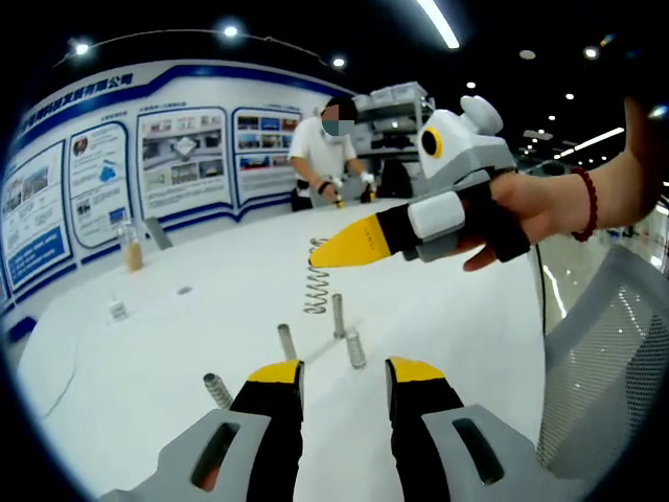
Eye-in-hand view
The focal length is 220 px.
Question: Could you estimate how far the surface at 496,174 is from the camera in inches?
Answer: 5.1 in

Question: Could you estimate how far the surface at 228,206 is from the camera in inches?
Answer: 80.3 in

Question: Could you estimate how far the surface at 481,360 is from the camera in inches?
Answer: 7.5 in

Question: Could you estimate how far the surface at 245,97 is from the camera in inches?
Answer: 70.6 in

Question: Could you estimate how far the surface at 493,392 is from the camera in inches?
Answer: 5.8 in

Question: Could you estimate how far the surface at 485,300 is from the camera in inches?
Answer: 11.7 in

